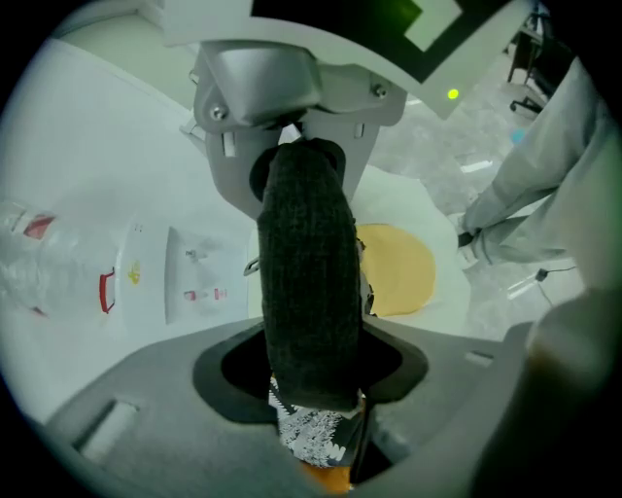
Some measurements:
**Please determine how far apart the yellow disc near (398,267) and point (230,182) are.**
59.4 cm

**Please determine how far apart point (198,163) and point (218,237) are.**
61.7 cm

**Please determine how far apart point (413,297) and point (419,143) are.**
94.5 cm

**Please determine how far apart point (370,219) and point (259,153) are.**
61.0 cm

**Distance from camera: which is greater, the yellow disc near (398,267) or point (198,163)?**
point (198,163)

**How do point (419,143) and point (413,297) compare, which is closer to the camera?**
point (413,297)

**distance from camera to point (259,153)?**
7.0 cm

